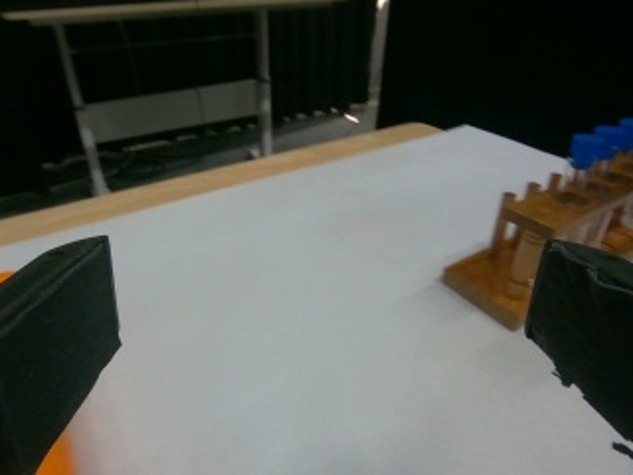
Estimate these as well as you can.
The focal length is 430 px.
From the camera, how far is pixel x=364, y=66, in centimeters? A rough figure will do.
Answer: About 263 centimeters from the camera.
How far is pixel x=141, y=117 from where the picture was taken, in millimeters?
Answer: Approximately 1659 millimeters.
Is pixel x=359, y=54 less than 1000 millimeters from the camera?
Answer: Nope
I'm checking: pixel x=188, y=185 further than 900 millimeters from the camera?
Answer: Nope
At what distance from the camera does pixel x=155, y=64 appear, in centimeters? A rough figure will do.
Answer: Pixel x=155, y=64 sits about 181 centimeters away.
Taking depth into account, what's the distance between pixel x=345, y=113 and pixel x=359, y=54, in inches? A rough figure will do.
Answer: My estimate is 14 inches.
